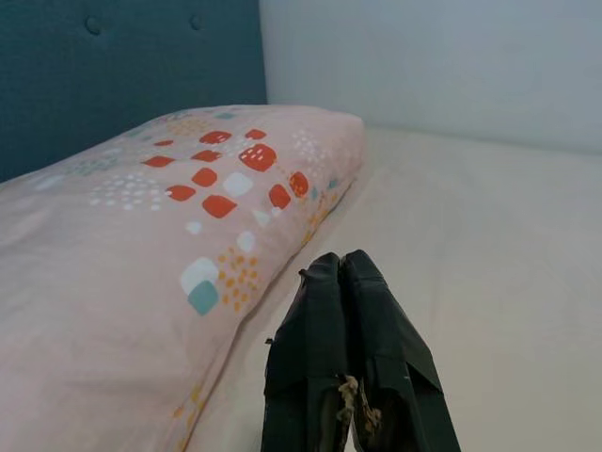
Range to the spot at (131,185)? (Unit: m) 0.331 meters
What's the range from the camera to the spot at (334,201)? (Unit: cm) 54.8 centimeters
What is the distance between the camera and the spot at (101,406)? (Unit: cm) 21.6 centimeters
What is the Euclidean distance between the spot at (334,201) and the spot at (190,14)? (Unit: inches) 18.6 inches
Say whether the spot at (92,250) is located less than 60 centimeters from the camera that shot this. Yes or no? Yes
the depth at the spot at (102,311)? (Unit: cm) 24.3 centimeters
